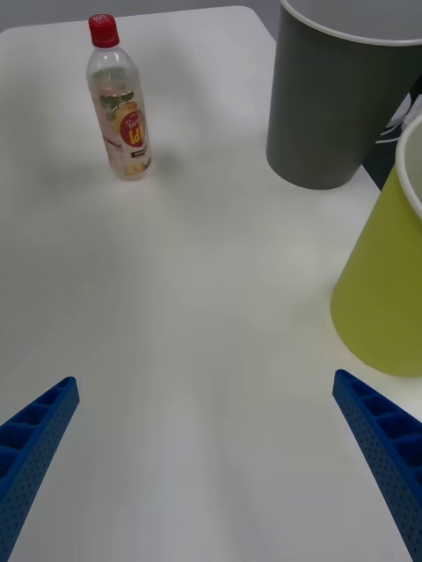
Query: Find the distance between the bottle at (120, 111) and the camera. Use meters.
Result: 0.433 m
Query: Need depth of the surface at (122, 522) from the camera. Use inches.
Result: 12.5 in
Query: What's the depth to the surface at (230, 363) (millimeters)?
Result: 405 mm
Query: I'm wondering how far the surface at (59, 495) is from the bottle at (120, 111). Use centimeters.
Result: 43.4 cm
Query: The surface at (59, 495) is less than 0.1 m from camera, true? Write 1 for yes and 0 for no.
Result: 0
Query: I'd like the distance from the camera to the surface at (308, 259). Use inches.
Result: 19.3 in
